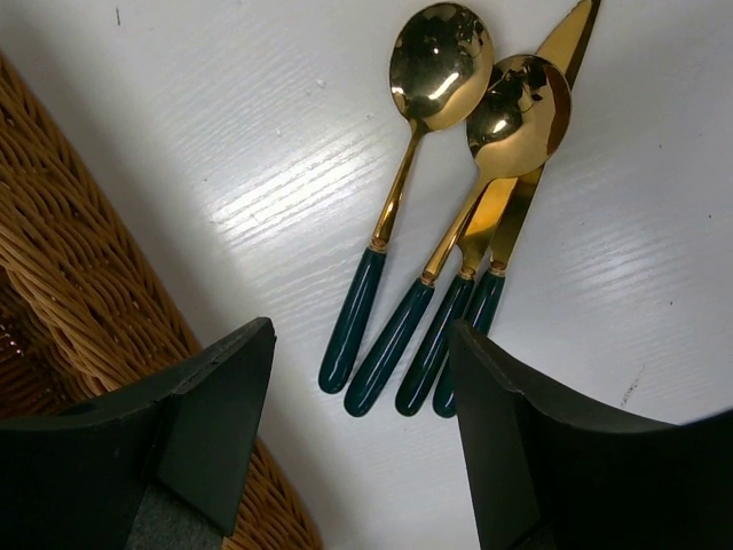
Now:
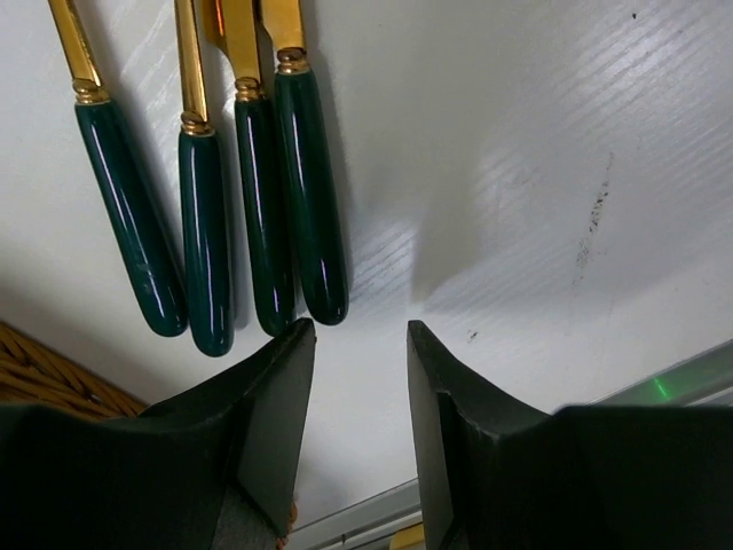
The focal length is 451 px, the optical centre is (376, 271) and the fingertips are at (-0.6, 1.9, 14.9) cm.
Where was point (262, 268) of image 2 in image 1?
[415, 373]
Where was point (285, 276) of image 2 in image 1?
[427, 382]
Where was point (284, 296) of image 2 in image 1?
[420, 397]
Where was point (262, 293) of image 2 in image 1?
[409, 387]
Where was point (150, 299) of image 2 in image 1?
[331, 364]
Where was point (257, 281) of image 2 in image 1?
[409, 378]
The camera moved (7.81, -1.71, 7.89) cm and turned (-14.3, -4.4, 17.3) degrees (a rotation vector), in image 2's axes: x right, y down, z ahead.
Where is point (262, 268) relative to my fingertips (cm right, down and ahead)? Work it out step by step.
Same point in image 1: (415, 373)
Lens distortion: small
Without the rotation = (415, 373) rotated by (14.3, 4.4, -17.3) degrees = (460, 240)
Disparity in x = 460 − 262 = 198 px
Pixels from centre = 460 − 376 = 84 px
Depth = (focal length × move right − pixels from centre × move ahead) / disparity = (451 × 7.81 − 84 × 7.89) / 198 = (3522.31 − 662.76) / 198 = 2859.55 / 198 = 14.4 cm
Right of the camera = (x − centre x) × depth / focal length = (262 − 376) × 14.4 / 451 = -3.6 cm
Down from the camera = (y − centre y) × depth / focal length = (268 − 271) × 14.4 / 451 = -0.1 cm
Offset = (right, down, depth) − fingertips = (-3.6, -0.1, 14.4) − (-0.6, 1.9, 14.9) = (-3.0, -2.0, -0.5) cm
Is that point where the fingertips would close? maybe
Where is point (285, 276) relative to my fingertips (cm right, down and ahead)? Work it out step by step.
Same point in image 1: (427, 382)
Lens distortion: small
Without the rotation = (427, 382) rotated by (14.3, 4.4, -17.3) degrees = (474, 245)
Disparity in x = 474 − 285 = 189 px
Pixels from centre = 474 − 376 = 98 px
Depth = (focal length × move right − pixels from centre × move ahead) / disparity = (451 × 7.81 − 98 × 7.89) / 189 = (3522.31 − 773.22) / 189 = 2749.09 / 189 = 14.5 cm
Right of the camera = (x − centre x) × depth / focal length = (285 − 376) × 14.5 / 451 = -2.9 cm
Down from the camera = (y − centre y) × depth / focal length = (276 − 271) × 14.5 / 451 = 0.2 cm
Offset = (right, down, depth) − fingertips = (-2.9, 0.2, 14.5) − (-0.6, 1.9, 14.9) = (-2.3, -1.7, -0.4) cm
Is that point where the fingertips would close? maybe
